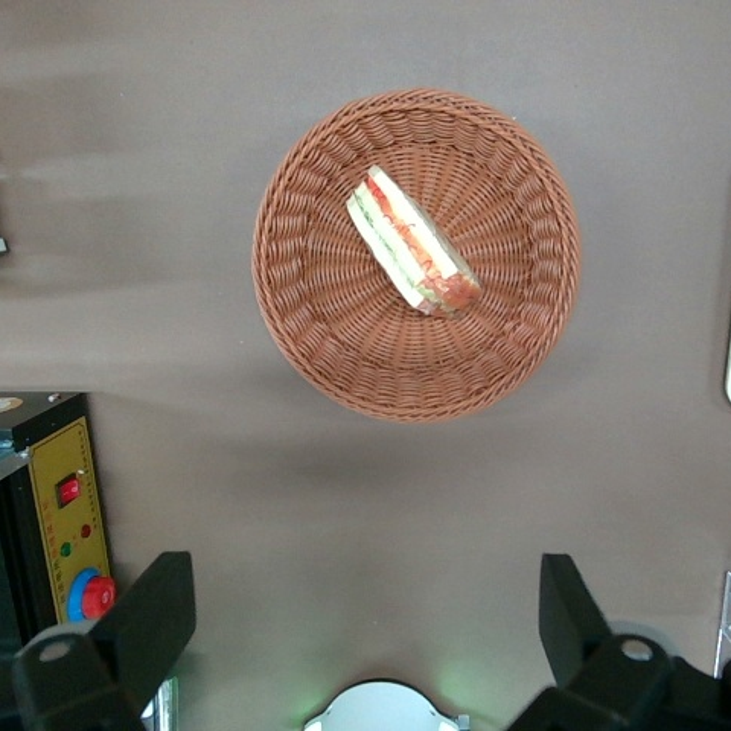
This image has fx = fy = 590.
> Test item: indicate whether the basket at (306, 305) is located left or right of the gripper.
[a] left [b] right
a
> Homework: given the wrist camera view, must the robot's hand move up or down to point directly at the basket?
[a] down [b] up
b
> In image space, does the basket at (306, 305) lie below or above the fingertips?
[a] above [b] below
a
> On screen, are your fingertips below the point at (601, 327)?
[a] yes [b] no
a
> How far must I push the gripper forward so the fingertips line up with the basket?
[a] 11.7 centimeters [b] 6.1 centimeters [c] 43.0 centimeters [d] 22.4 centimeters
c
